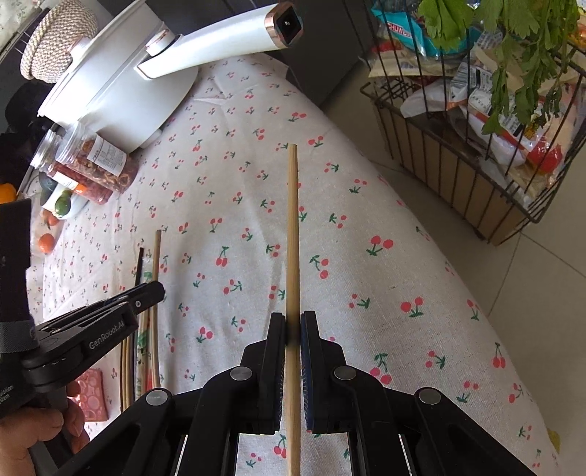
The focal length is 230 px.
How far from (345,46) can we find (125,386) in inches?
31.96

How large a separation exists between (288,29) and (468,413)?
290mm

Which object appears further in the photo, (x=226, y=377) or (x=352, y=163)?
(x=352, y=163)

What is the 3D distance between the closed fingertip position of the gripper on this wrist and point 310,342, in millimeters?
31

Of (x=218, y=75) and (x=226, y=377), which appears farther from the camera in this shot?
(x=218, y=75)

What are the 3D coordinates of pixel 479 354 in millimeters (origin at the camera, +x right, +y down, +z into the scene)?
(108, 63, 122)

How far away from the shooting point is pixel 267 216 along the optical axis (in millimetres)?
215

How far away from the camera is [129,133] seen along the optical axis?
302mm

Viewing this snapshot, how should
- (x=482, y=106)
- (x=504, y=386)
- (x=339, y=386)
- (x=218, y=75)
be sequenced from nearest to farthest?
(x=339, y=386) → (x=504, y=386) → (x=482, y=106) → (x=218, y=75)

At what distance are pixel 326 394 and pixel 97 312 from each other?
0.15m

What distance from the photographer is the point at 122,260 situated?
0.28 metres

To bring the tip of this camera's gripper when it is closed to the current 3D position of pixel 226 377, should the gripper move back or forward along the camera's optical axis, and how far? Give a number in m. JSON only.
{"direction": "back", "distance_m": 0.052}

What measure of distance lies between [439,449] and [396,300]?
0.369ft

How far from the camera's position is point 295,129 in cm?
23.6

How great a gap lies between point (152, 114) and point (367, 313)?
357mm

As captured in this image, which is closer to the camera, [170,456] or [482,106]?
[170,456]

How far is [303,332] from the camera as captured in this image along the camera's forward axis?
0.365ft

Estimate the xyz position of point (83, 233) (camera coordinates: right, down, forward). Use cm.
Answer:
(-35.3, -2.1, 35.3)

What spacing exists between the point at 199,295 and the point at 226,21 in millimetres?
246

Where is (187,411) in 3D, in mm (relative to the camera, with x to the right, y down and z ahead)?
(-32, 50, 67)

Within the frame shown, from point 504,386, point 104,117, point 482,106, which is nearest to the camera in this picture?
point 504,386

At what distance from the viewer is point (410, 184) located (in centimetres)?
49.0

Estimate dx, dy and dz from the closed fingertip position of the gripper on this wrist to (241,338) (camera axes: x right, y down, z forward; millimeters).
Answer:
(-40, 31, 59)

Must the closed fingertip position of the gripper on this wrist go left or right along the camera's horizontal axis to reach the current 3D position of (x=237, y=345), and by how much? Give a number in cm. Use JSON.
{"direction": "left", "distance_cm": 4.3}

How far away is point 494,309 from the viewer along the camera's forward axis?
0.37m

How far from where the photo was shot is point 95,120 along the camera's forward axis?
0.835 ft

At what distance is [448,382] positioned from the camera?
12.3 cm
